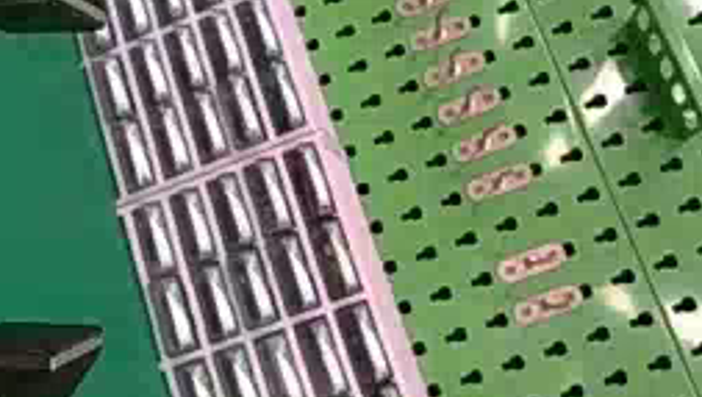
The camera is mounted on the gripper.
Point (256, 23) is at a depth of 61.7 centimeters.
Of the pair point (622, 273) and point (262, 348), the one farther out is point (622, 273).
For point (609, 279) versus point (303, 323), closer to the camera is point (303, 323).
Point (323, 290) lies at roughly 57.2 centimeters from the camera.
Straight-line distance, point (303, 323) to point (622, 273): 37.1 centimeters.
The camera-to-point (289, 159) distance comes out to 59.2 centimeters.
